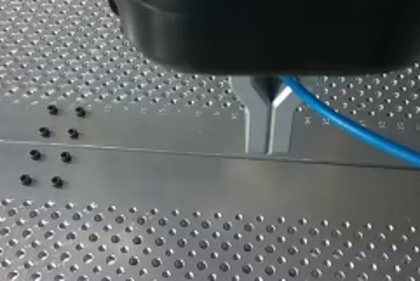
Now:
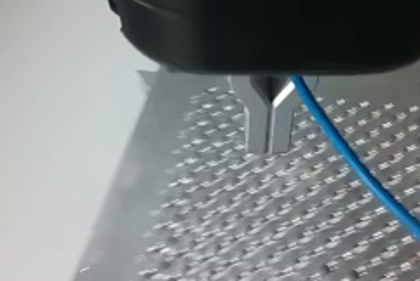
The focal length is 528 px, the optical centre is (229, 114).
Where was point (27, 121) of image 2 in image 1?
out of view
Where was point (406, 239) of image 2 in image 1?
out of view
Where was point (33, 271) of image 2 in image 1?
out of view
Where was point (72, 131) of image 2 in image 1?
out of view
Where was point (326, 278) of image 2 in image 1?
out of view
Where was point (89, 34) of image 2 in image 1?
out of view
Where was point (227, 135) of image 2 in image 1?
out of view
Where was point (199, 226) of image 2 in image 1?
out of view
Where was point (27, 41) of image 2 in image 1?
out of view
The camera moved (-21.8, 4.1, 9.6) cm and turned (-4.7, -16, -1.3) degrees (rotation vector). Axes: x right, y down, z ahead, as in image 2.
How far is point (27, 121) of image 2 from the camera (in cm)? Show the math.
Same point in image 1: out of view, so can't triangulate
Depth by eye ≈ 139.7 cm
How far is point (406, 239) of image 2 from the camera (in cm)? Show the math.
Same point in image 1: out of view, so can't triangulate
Depth by eye ≈ 38.4 cm
